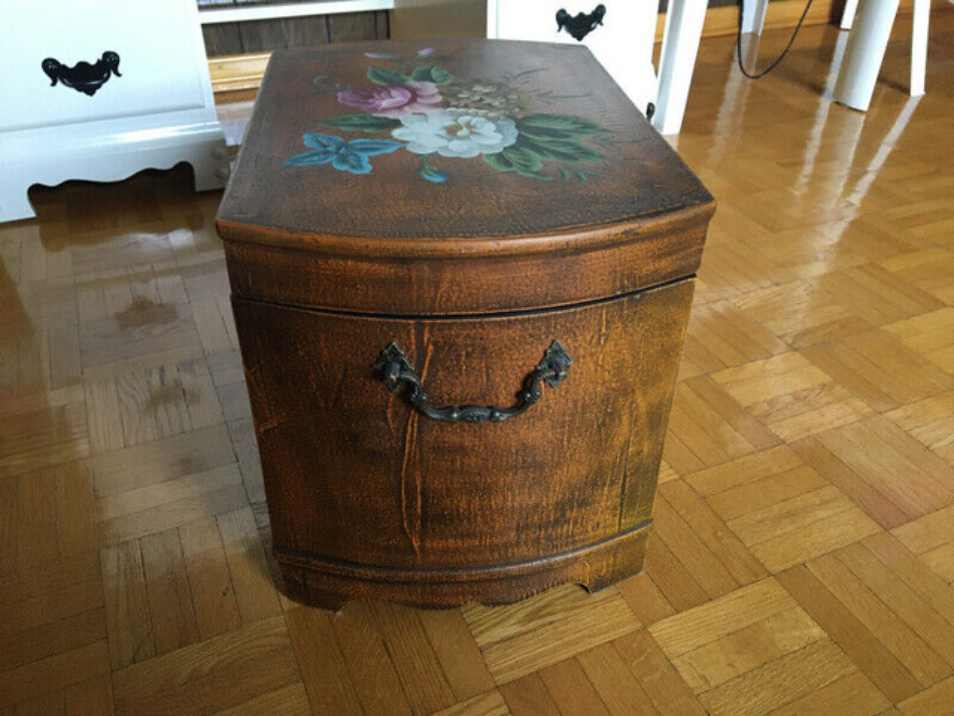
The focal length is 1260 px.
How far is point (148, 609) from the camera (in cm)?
129.2
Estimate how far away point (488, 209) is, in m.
1.06
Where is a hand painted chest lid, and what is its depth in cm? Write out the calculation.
Position in the image: (446, 148)
Endpoints: (240, 152), (674, 152)
Apparent size = 674 − 240 = 434 px
Physical size ≈ 39.8 cm
Distance = focal length × physical size ÷ apparent size = 1260 × 39.8 ÷ 434 = 115.5 cm
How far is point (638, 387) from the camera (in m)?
1.15
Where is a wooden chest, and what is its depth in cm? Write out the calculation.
Position in the image: (459, 318)
Endpoints: (450, 41), (464, 600)
Apparent size = √((464 − 450)² + (600 − 41)²) = 559 px
Physical size ≈ 49.8 cm
Distance = focal length × physical size ÷ apparent size = 1260 × 49.8 ÷ 559 = 112.3 cm
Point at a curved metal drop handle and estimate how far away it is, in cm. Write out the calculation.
Position in the image: (471, 413)
Endpoints: (386, 385), (562, 381)
Apparent size = √((562 − 386)² + (385 − 381)²) = 176 px
Physical size ≈ 15.0 cm
Distance = focal length × physical size ÷ apparent size = 1260 × 15.0 ÷ 176 = 107.4 cm
